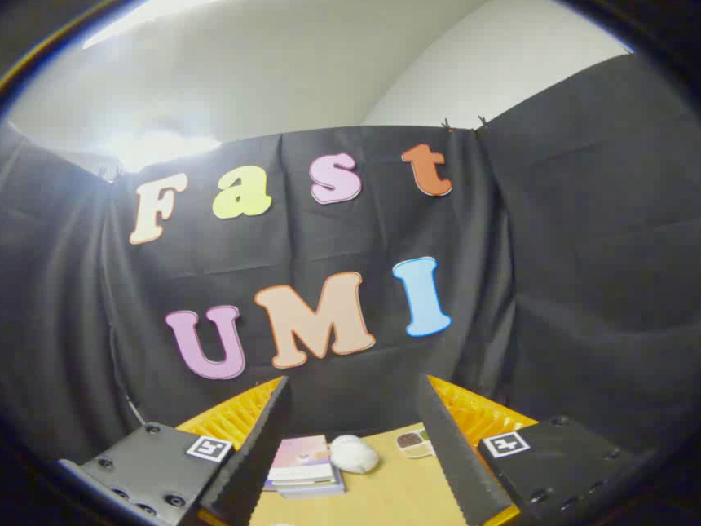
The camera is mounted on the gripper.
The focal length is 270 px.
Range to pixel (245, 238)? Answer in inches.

35 inches.

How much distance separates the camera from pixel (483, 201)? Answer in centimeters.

96 centimeters.

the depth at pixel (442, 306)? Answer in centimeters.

90 centimeters.

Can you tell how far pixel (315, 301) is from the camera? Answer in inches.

34 inches.

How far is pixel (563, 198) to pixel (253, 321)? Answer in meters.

1.16 meters.

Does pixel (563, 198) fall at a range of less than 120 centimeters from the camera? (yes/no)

Yes.

